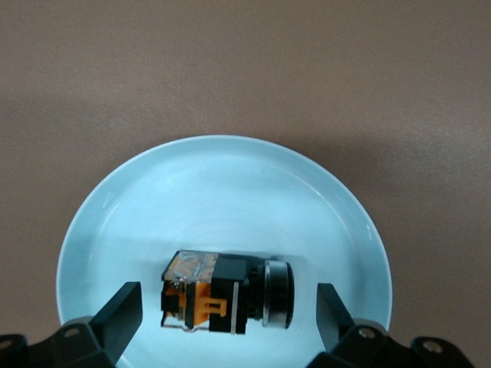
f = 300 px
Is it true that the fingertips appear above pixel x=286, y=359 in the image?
Yes
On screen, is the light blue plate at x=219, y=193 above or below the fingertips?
Above
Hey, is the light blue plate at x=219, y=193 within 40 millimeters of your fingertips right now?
No
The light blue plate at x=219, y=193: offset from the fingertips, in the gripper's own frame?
Left by 6 millimeters, up by 58 millimeters, forward by 9 millimeters
